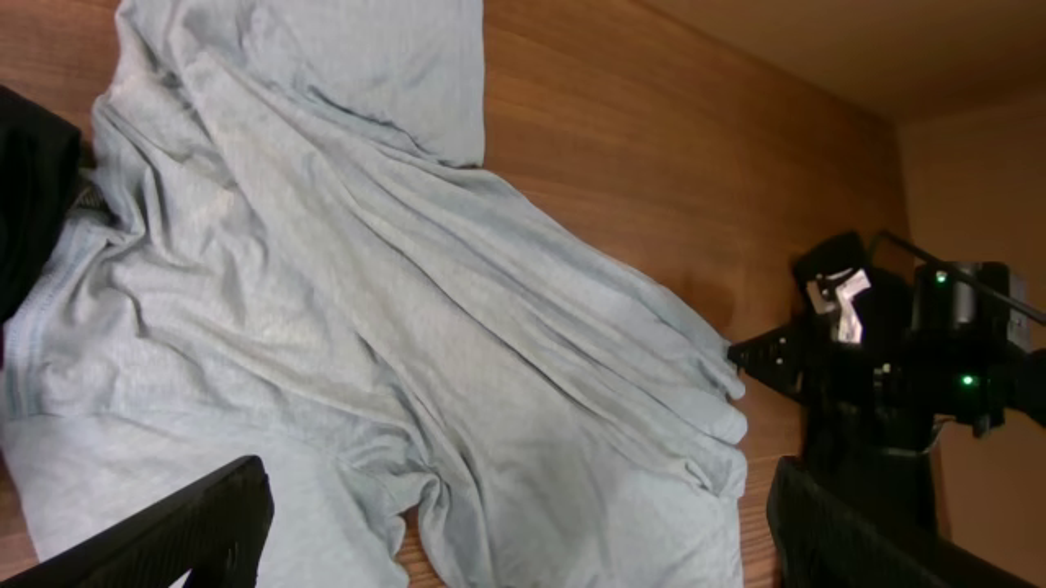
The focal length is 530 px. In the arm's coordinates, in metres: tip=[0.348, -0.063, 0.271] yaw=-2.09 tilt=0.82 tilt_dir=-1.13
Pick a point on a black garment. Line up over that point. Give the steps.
Black garment: at (38, 136)
Where the gripper would land: (284, 416)
Offset right in the picture ≈ -0.121 m
Offset up in the picture ≈ 0.123 m
Picture right, in the arm's axes = (cos(yaw), sin(yaw)) = (cos(-2.09), sin(-2.09)) = (-0.496, -0.868)
Picture up, in the arm's axes = (-sin(yaw), cos(yaw)) = (0.868, -0.496)
Move = offset right × picture right + offset up × picture up = -0.121 × (-0.496, -0.868) + 0.123 × (0.868, -0.496) = (0.167, 0.044) m
Target = tip + move = (0.348, -0.063) + (0.167, 0.044) = (0.515, -0.019) m
Length of the move = √(0.167² + 0.044²) = 0.173 m
Lined up already (within 0.02 m)? 0.173 ≥ 0.02, so no
